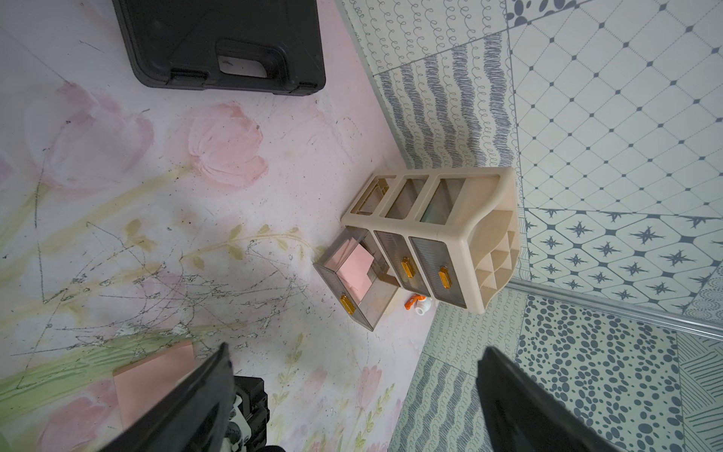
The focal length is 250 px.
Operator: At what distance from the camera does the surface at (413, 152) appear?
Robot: approximately 712 millimeters
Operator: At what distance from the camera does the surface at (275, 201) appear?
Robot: approximately 416 millimeters
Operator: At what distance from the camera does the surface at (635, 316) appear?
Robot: approximately 737 millimeters
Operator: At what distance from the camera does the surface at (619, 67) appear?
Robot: approximately 375 millimeters
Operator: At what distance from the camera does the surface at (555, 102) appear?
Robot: approximately 449 millimeters
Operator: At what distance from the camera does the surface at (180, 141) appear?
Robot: approximately 311 millimeters
